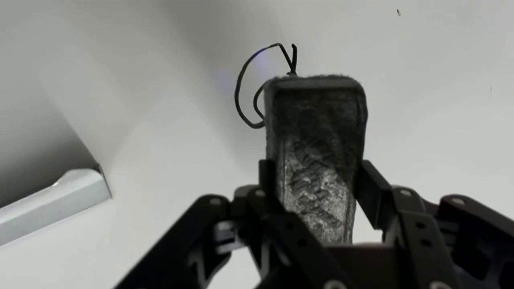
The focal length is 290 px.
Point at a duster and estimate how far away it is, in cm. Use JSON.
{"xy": [315, 154], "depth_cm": 14.8}
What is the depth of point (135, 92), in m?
0.309
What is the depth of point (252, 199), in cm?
12.0
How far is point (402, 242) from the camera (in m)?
0.090
